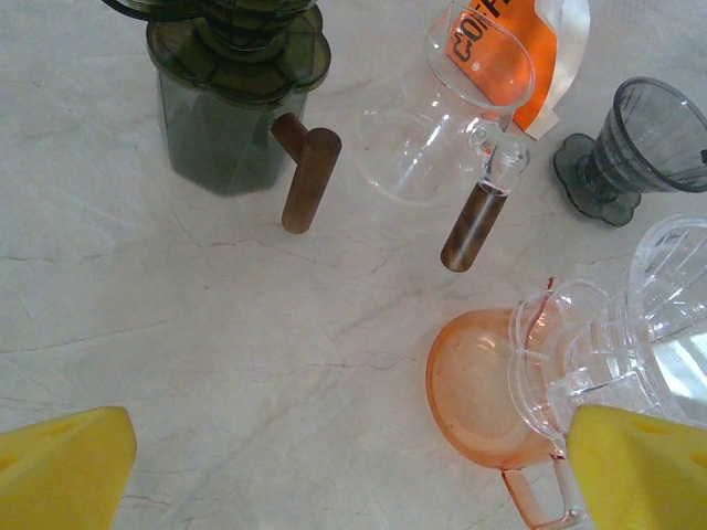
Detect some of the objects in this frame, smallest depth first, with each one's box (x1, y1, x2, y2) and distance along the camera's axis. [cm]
dark green glass pitcher: [103, 0, 340, 233], 21.3 cm
clear glass pitcher: [352, 2, 535, 205], 36.8 cm

